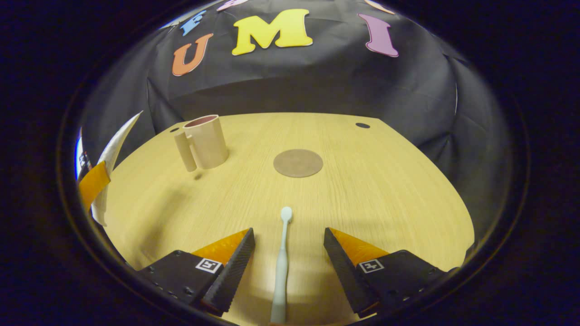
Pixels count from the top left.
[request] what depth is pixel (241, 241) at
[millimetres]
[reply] 109
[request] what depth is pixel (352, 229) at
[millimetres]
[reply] 156
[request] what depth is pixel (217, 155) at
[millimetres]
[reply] 266
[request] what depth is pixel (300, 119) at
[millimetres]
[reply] 516
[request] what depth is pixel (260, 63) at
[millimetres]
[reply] 451
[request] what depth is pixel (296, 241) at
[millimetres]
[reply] 148
